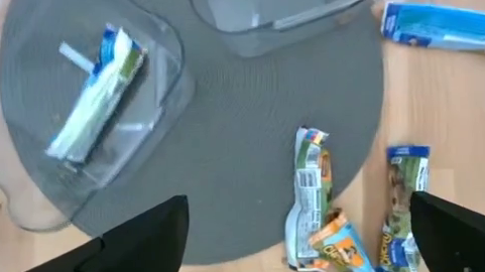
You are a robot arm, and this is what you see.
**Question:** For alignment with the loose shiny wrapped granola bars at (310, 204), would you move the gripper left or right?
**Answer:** Should be right.

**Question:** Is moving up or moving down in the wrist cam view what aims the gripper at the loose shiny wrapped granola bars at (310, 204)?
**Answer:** In the picture, down.

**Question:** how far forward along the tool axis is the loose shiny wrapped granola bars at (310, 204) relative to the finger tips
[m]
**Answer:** 0.171 meters more.

